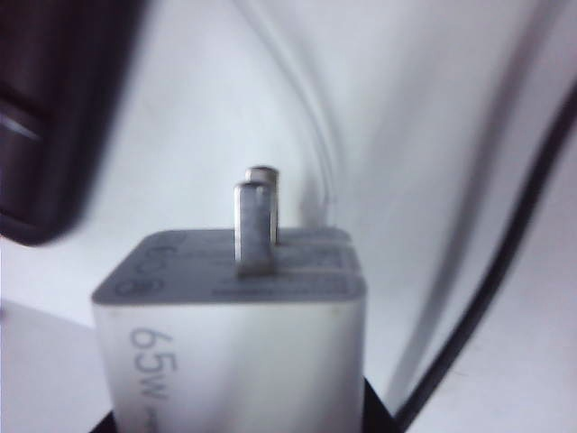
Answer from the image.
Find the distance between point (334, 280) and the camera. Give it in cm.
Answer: It's 7.1 centimetres away.
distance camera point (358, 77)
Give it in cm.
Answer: 13.6 centimetres.
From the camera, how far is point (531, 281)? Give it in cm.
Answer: 15.6 centimetres or so.
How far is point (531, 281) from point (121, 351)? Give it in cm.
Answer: It's about 14.8 centimetres.
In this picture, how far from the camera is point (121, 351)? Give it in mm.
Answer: Looks like 67 millimetres.
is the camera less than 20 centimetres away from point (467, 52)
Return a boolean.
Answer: true
